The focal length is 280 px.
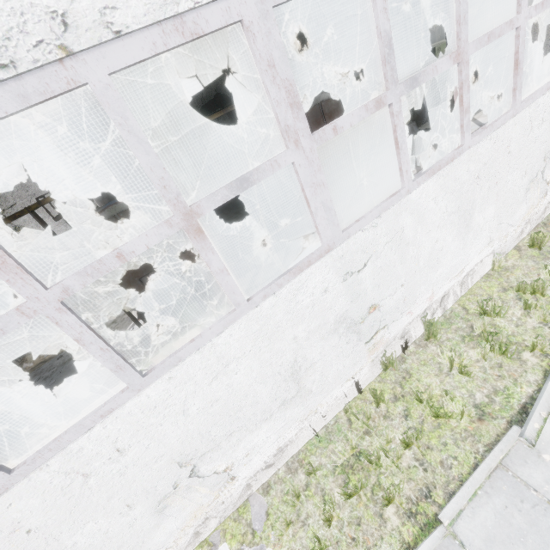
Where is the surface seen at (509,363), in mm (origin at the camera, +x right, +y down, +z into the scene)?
(3516, 1335, 4129)

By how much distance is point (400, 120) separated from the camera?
131 inches

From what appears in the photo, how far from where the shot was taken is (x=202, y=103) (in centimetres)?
1820

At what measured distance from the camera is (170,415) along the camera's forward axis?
3.01 metres

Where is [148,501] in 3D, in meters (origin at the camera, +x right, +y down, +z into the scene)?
(-1.49, 2.66, 3.23)

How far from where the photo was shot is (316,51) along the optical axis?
20781 mm

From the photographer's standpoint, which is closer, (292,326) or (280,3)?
(280,3)

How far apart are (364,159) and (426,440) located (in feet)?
28.7

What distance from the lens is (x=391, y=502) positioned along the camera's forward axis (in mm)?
3414

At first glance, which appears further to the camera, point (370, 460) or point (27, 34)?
point (370, 460)

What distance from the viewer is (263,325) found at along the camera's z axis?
324cm

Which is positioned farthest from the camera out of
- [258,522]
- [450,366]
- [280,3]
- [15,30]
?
[450,366]

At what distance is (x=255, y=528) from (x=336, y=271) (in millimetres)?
3694

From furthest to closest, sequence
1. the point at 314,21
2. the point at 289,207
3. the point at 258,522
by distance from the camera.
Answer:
the point at 314,21 → the point at 289,207 → the point at 258,522

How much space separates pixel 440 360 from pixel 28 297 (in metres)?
5.37

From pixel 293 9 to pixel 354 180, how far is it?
364 inches

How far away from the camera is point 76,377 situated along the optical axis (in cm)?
848

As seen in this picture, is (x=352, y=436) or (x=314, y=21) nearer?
(x=352, y=436)

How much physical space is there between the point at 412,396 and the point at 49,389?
1023 centimetres

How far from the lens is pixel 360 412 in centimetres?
403

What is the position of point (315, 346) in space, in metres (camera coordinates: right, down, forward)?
(0.56, 0.99, 3.80)

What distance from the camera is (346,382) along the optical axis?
14.5 ft

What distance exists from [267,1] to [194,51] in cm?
1181
